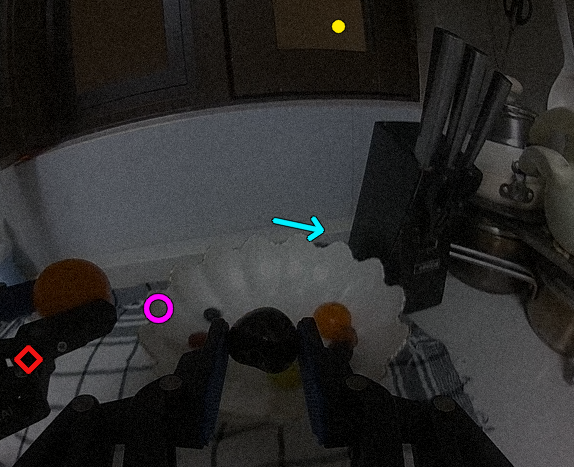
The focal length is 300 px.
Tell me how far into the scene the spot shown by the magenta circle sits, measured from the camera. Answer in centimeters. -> 31cm
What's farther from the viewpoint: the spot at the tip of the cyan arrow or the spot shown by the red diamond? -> the spot at the tip of the cyan arrow
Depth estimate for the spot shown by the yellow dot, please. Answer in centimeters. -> 44cm
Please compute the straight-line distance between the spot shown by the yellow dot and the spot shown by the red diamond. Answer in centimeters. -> 59cm
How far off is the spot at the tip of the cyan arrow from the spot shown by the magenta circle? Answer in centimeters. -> 29cm
